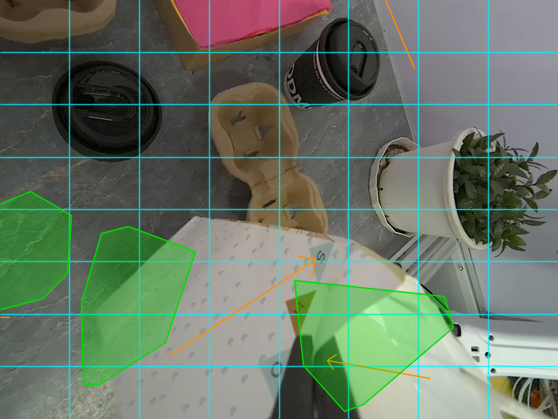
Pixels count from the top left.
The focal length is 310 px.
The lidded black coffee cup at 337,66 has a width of 3.4 inches.
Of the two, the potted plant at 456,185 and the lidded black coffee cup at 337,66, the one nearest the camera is the lidded black coffee cup.
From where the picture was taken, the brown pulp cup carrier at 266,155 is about 14.6 inches away.
